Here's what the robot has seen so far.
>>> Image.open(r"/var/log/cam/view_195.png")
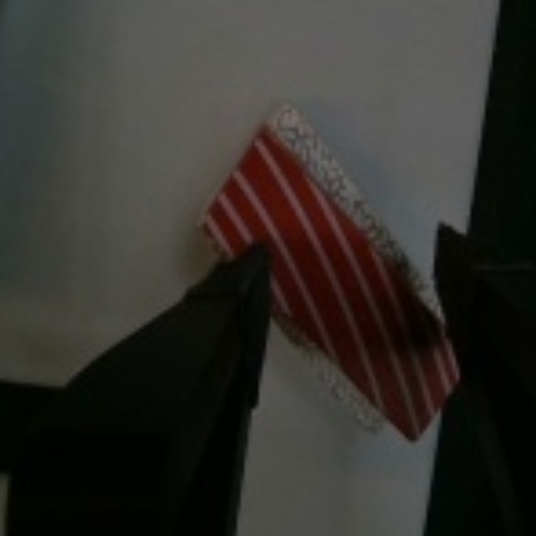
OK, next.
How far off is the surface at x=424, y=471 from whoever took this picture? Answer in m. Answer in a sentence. Relative to the camera, the surface at x=424, y=471 sits at a depth of 0.205 metres.
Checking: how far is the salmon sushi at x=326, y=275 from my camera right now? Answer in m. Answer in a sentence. In this image, the depth of the salmon sushi at x=326, y=275 is roughly 0.148 metres.
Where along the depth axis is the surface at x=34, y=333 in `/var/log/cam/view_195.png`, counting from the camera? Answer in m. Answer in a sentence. Looking through the camera, the surface at x=34, y=333 in `/var/log/cam/view_195.png` is about 0.182 metres away.
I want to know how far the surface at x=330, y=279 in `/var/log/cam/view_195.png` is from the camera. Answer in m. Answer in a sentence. Seen from the camera, the surface at x=330, y=279 in `/var/log/cam/view_195.png` lies at a depth of 0.148 metres.
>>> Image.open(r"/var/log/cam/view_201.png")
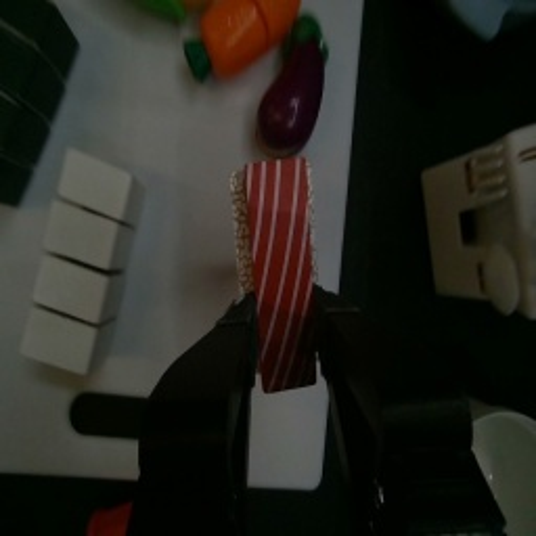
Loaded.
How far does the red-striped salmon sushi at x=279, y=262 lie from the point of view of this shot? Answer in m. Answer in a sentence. The z-distance from the camera to the red-striped salmon sushi at x=279, y=262 is 0.122 metres.
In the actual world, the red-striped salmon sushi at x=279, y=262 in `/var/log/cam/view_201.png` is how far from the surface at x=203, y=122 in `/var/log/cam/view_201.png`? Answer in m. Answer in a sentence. The Euclidean distance from the red-striped salmon sushi at x=279, y=262 in `/var/log/cam/view_201.png` to the surface at x=203, y=122 in `/var/log/cam/view_201.png` measures 0.143 metres.
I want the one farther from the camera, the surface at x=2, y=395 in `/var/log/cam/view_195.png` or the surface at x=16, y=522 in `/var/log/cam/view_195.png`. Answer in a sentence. Of the pair the surface at x=2, y=395 in `/var/log/cam/view_195.png` and the surface at x=16, y=522 in `/var/log/cam/view_195.png`, the one farther out is the surface at x=2, y=395 in `/var/log/cam/view_195.png`.
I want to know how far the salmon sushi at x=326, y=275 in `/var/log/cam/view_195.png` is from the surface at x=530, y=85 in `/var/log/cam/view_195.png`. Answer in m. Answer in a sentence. The direct distance between the salmon sushi at x=326, y=275 in `/var/log/cam/view_195.png` and the surface at x=530, y=85 in `/var/log/cam/view_195.png` works out to 0.097 metres.
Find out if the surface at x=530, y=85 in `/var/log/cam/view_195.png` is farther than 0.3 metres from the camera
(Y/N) N
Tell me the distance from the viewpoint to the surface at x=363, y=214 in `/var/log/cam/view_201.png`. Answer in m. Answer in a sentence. The estimated depth of the surface at x=363, y=214 in `/var/log/cam/view_201.png` from the camera is 0.255 metres.
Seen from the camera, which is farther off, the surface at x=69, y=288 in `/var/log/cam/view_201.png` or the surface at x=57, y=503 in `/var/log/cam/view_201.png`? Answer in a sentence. For the surface at x=69, y=288 in `/var/log/cam/view_201.png` versus the surface at x=57, y=503 in `/var/log/cam/view_201.png`, the deeper object is the surface at x=57, y=503 in `/var/log/cam/view_201.png`.
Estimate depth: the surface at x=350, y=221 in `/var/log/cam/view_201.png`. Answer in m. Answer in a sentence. The estimated depth of the surface at x=350, y=221 in `/var/log/cam/view_201.png` from the camera is 0.253 metres.
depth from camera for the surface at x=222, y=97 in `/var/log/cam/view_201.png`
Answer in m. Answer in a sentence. Relative to the camera, the surface at x=222, y=97 in `/var/log/cam/view_201.png` sits at a depth of 0.235 metres.
